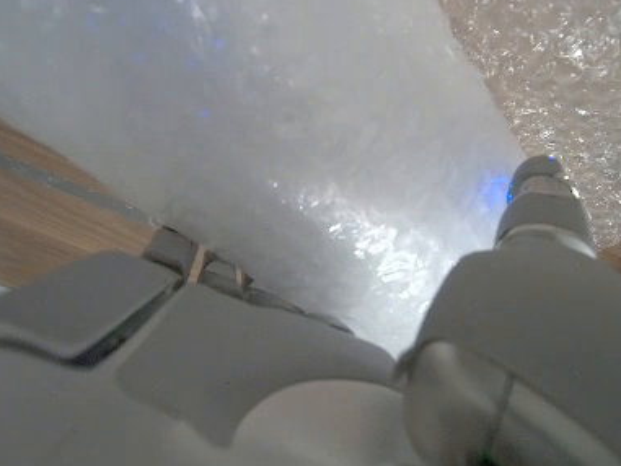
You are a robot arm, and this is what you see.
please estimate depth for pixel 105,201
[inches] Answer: 11.8 inches
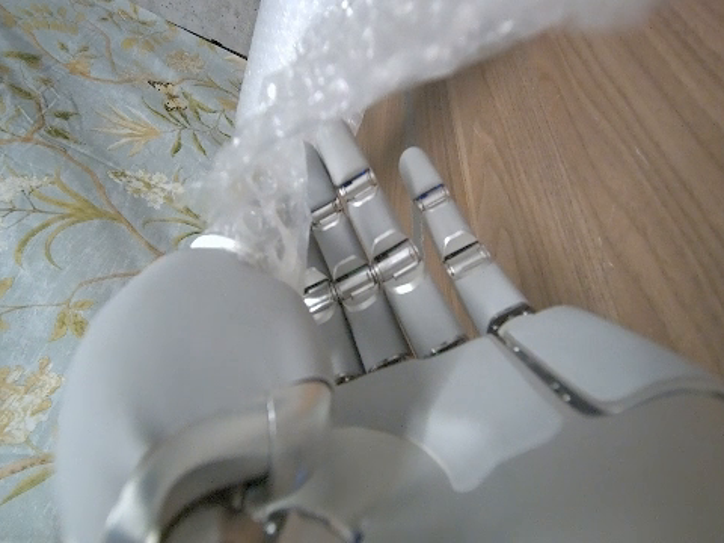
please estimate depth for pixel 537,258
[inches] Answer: 9.3 inches
